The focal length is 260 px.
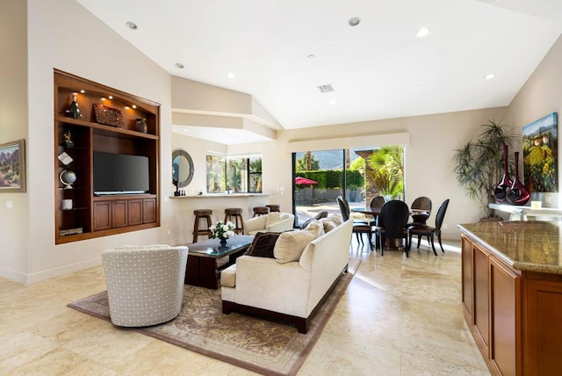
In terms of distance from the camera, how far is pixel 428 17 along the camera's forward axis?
364 centimetres

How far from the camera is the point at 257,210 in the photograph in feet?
21.7

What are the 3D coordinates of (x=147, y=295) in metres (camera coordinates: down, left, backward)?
(0.97, 1.21, -2.37)

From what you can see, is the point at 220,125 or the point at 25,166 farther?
the point at 220,125

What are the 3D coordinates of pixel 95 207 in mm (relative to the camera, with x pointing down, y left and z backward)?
(342, 3216, -4527)

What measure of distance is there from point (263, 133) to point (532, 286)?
6522 millimetres

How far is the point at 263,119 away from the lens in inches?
266

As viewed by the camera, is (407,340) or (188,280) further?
(188,280)

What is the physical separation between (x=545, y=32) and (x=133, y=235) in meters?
7.55

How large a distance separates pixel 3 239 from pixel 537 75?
900cm

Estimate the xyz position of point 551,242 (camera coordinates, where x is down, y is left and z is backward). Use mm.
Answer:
(355, -1750, -1689)

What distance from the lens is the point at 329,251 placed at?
110 inches

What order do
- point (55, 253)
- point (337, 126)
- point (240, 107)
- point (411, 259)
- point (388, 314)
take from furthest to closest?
point (337, 126)
point (240, 107)
point (411, 259)
point (55, 253)
point (388, 314)

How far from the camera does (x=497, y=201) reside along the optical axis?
536 centimetres

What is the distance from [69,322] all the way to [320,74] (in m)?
5.23

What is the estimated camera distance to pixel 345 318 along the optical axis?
8.52 feet

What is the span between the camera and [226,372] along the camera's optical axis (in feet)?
6.02

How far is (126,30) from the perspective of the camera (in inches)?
179

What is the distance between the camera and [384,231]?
4.99 meters

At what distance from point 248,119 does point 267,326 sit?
5095 millimetres

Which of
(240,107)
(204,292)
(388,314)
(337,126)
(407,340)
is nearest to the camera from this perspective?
(407,340)

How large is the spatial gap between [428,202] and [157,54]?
6421 millimetres

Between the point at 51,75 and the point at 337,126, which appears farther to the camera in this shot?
the point at 337,126
